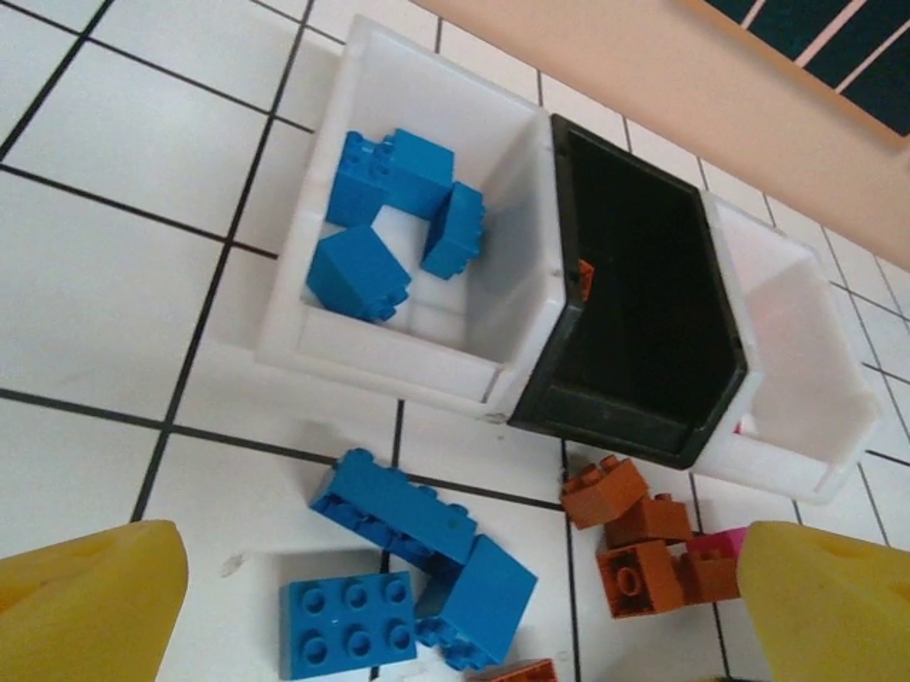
Query: If the arm swaps the places of the blue brick at pixel (343, 624) and the orange brick at pixel (651, 519), which way does the blue brick at pixel (343, 624) travel in the image, left or right?
Result: right
Query: Should the camera pan right to bring the orange brick at pixel (651, 519) to the centre of the shot?
Result: yes
Query: If you number the objects in this photo along a horizontal line so that the blue brick at pixel (343, 624) gets a smaller number than the orange-brown lego at pixel (605, 490), do you start counting from the left or right?
Result: left
